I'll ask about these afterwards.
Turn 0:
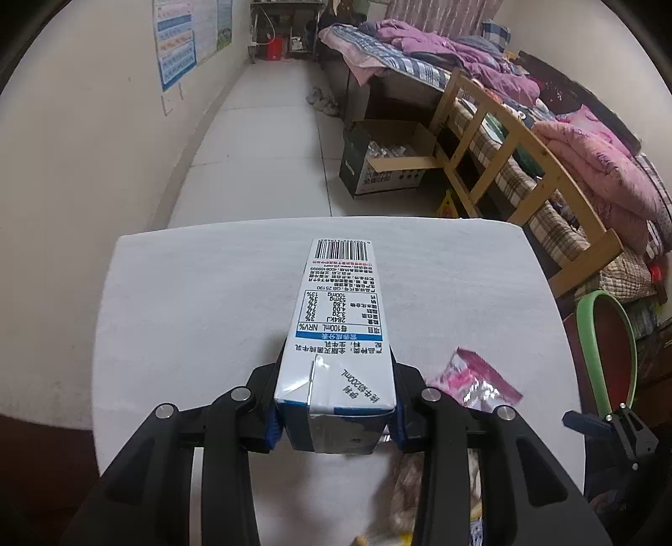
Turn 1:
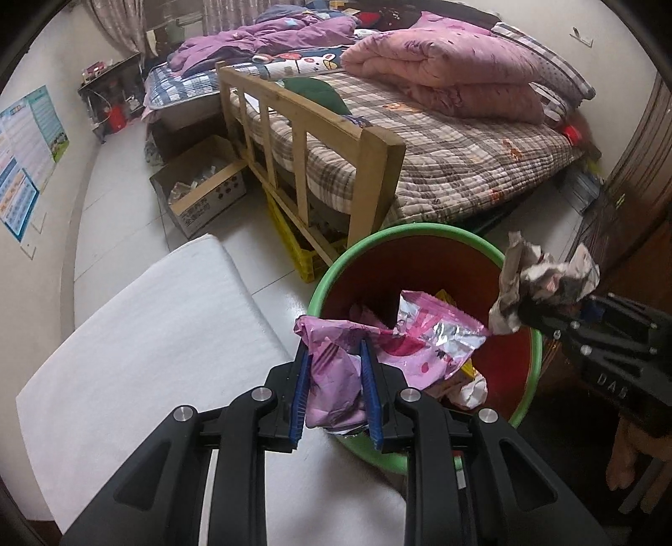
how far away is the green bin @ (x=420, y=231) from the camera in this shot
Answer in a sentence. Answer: It's about 26.5 cm away.
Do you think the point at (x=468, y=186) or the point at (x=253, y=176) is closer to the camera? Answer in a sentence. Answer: The nearer one is the point at (x=468, y=186).
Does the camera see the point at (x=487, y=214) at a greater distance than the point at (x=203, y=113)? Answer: no
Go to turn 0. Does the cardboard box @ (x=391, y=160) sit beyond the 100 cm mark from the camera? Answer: no
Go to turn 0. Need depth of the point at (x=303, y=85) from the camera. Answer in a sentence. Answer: Its depth is about 148.0 cm.
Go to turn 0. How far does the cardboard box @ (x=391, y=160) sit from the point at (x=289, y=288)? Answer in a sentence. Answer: They're about 72.9 cm apart.
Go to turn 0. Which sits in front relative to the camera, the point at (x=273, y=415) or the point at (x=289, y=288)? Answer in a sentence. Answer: It looks like the point at (x=273, y=415) is nearer.
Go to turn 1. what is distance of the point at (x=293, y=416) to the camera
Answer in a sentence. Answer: That's 7.1 cm.
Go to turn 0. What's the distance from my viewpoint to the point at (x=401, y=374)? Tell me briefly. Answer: 8.9 cm or so.
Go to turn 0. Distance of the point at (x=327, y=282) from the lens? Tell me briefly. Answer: Somewhere near 12.0 cm.
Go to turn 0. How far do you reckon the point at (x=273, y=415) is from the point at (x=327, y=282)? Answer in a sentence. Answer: I get 6.5 cm.
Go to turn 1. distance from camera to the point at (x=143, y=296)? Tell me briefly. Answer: Around 24.6 cm.
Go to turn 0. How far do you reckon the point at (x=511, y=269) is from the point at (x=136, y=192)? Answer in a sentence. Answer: It comes to 89.6 cm.
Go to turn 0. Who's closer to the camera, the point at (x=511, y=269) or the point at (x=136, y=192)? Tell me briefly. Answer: Going with the point at (x=511, y=269).
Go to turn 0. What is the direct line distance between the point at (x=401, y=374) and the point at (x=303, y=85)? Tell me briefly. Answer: roughly 205.6 cm
